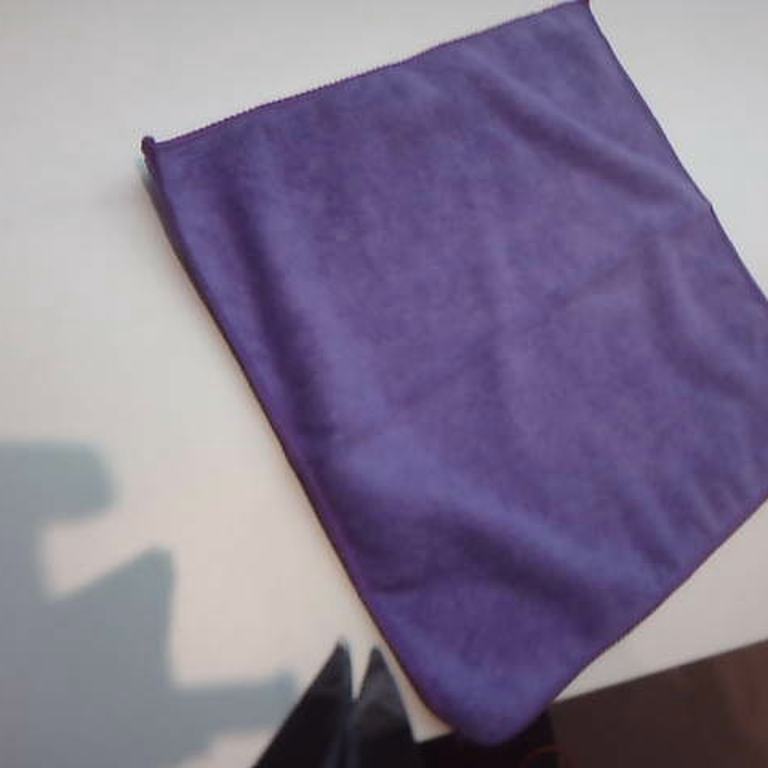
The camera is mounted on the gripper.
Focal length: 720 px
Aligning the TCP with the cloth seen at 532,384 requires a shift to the right.
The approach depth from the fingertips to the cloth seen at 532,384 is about 10 inches.
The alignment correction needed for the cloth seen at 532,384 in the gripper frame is 2 inches right and 4 inches down.
